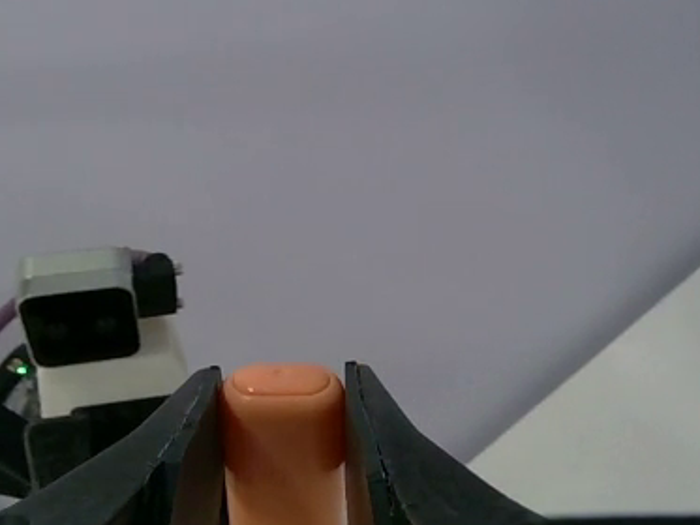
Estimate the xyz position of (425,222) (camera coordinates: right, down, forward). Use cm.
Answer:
(6.7, -3.6, 68.1)

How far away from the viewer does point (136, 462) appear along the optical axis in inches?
3.66

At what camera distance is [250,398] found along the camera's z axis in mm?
127

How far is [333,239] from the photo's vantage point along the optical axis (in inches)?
26.90

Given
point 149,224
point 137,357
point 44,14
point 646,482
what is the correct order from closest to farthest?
point 137,357, point 646,482, point 44,14, point 149,224

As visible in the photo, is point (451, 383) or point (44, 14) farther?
point (451, 383)

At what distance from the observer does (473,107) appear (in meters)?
0.651

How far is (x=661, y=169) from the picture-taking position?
673 millimetres

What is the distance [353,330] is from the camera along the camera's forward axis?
2.336 feet

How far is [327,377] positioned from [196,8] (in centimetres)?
55.0

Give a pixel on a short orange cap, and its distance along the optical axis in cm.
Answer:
(282, 462), 13.0 cm

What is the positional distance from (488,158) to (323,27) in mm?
183

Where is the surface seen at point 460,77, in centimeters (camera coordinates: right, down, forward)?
(9.3, -15.7, 64.3)

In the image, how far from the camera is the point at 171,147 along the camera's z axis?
650 millimetres

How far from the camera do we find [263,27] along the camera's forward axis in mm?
624

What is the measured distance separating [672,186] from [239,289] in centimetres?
40.3

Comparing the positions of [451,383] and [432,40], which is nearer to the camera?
[432,40]

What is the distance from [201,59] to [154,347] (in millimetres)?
402
